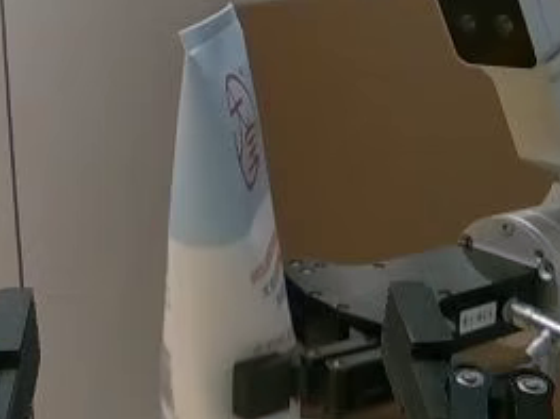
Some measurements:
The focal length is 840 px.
Q: I want to know how far the surface at x=497, y=311 is from the camera.
A: around 35.3 centimeters
Q: For this image, determine the depth of the surface at x=484, y=213.
A: around 95.9 centimeters
Q: Check the photo: how much farther is the surface at x=288, y=98 than the surface at x=550, y=279?
A: around 65.8 centimeters
Q: Distance of the surface at x=484, y=213 relative to the surface at x=137, y=411?
A: around 43.3 centimeters
